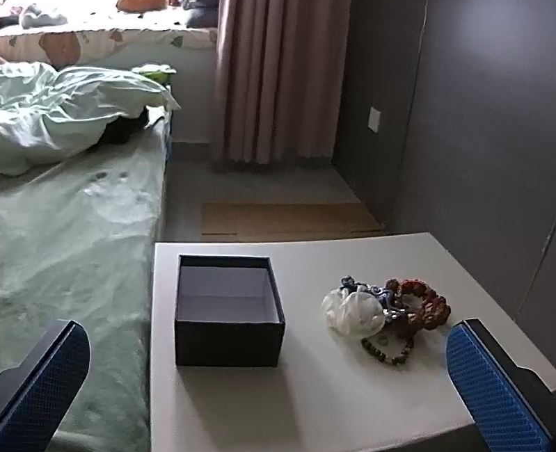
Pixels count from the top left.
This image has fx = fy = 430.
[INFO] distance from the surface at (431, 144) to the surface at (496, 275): 480 mm
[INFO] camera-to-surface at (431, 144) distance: 1268 mm
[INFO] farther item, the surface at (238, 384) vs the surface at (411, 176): the surface at (411, 176)
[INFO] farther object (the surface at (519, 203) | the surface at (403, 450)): the surface at (519, 203)
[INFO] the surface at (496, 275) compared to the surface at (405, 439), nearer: the surface at (405, 439)
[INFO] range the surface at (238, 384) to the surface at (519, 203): 809 mm
